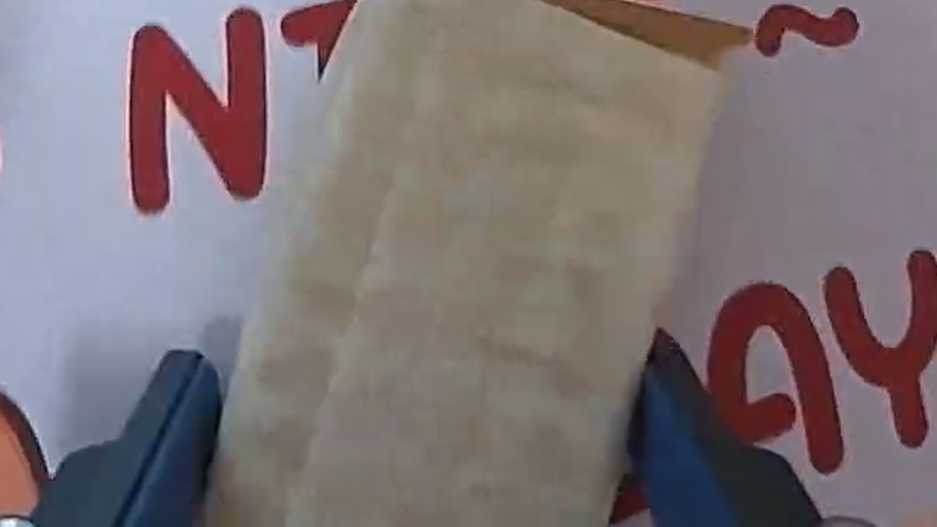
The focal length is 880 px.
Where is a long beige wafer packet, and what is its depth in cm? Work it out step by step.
Location: (478, 345)
Edge pixels: (244, 328), (625, 436)
Apparent size = √((625 − 244)² + (436 − 328)²) = 396 px
True size ≈ 5.2 cm
Distance from the camera = focal length × true size / apparent size = 880 × 5.2 / 396 = 11.6 cm
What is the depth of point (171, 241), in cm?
12.9
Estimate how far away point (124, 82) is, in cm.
13.6
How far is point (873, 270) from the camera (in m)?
0.127
